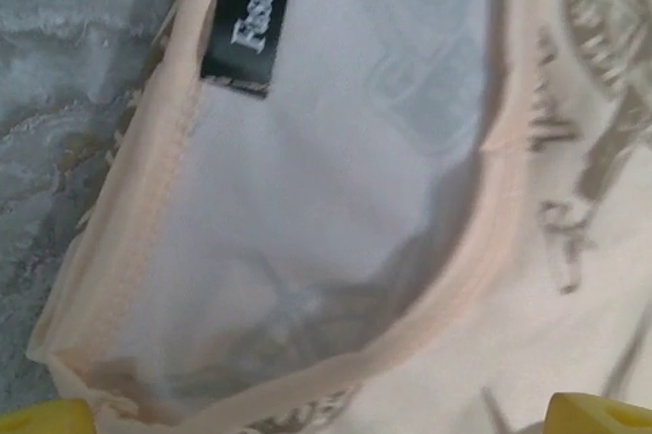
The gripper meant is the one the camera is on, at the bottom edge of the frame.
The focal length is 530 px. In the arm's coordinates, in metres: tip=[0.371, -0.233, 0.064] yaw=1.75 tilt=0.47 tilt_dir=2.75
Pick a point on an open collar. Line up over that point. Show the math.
Open collar: pixel (140, 267)
Spot straight below the gripper: (279, 368)
Error right in the image ≈ -0.031 m
Error up in the image ≈ 0.024 m
Image right, in the arm's axes = (cos(yaw), sin(yaw)) = (cos(1.75), sin(1.75)) = (-0.178, 0.984)
Image up, in the arm's axes = (-sin(yaw), cos(yaw)) = (-0.984, -0.178)
Move = error right × image right + error up × image up = -0.031 × (-0.178, 0.984) + 0.024 × (-0.984, -0.178) = (-0.018, -0.035) m
Target = tip + move = (0.371, -0.233) + (-0.018, -0.035) = (0.353, -0.268) m
Length of the move = √((-0.018)² + (-0.035)²) = 0.039 m
Already lined up (within 0.02 m)? 0.039 ≥ 0.02, so no
